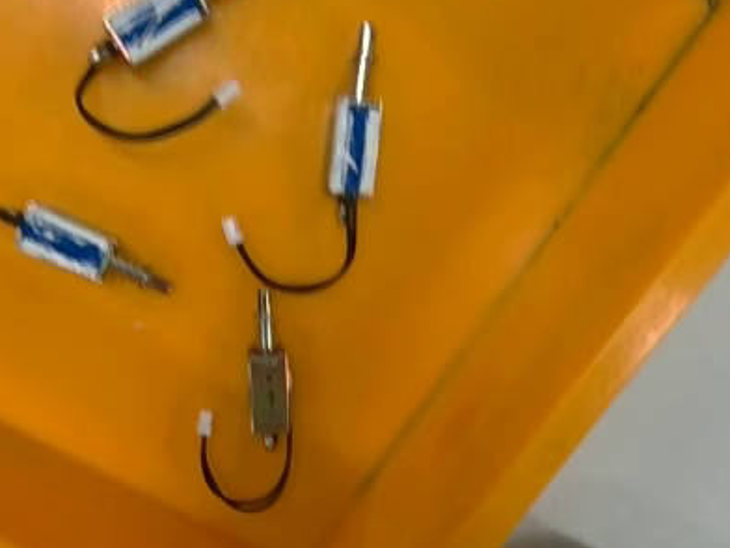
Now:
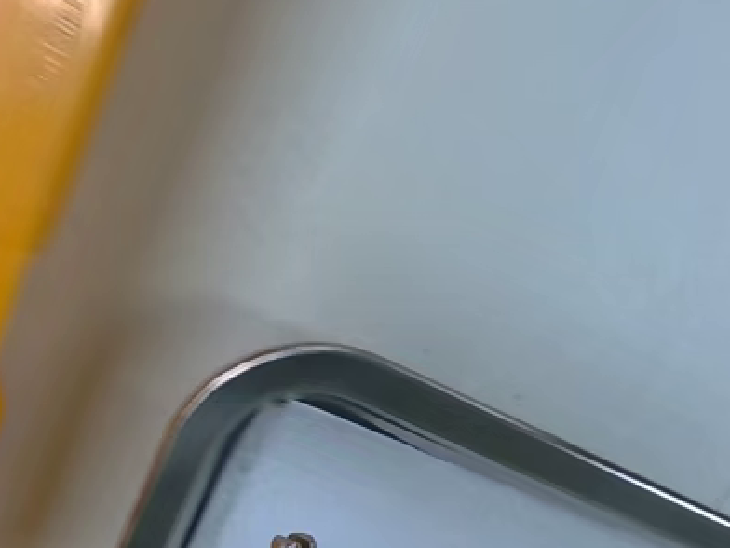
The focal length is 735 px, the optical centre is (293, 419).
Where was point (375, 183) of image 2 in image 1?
[601, 437]
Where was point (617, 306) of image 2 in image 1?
[720, 514]
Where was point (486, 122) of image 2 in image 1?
[671, 408]
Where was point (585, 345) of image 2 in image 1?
[697, 535]
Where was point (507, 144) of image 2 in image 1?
[679, 421]
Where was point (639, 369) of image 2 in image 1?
out of view
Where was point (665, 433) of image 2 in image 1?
out of view
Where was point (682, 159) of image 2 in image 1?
out of view
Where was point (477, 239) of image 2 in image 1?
[650, 472]
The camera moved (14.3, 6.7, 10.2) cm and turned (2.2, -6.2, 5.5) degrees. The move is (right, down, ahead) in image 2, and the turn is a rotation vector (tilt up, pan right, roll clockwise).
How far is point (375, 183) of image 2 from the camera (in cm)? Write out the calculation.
Match in image 1: (601, 437)
Lens distortion: small
With the camera's turn undone = (601, 437) rotated by (-2.2, 6.2, -5.5) degrees = (701, 432)
Parallax in x = 701 - 375 = 326 px
Pixels from centre = 701 - 293 = 408 px
Depth = (focal length × move right - pixels from centre × move ahead) / parallax = (735 × 14.3 - 408 × 10.2) / 326 = (10510.5 - 4161.6) / 326 = 6348.9 / 326 = 19.5 cm
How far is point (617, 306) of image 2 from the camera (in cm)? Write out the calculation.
Match in image 1: (720, 514)
Lens distortion: small
With the camera's turn undone = (720, 514) rotated by (-2.2, 6.2, -5.5) degrees = (846, 502)
Parallax in x = 846 - 617 = 229 px
Pixels from centre = 846 - 293 = 553 px
Depth = (focal length × move right - pixels from centre × move ahead) / parallax = (735 × 14.3 - 553 × 10.2) / 229 = (10510.5 - 5640.6) / 229 = 4869.9 / 229 = 21.3 cm
